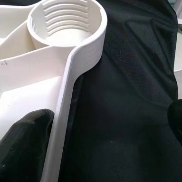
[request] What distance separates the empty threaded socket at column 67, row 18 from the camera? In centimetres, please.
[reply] About 14.9cm
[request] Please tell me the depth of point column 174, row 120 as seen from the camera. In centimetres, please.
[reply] About 9.4cm
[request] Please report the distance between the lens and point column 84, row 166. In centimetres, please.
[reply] About 11.8cm
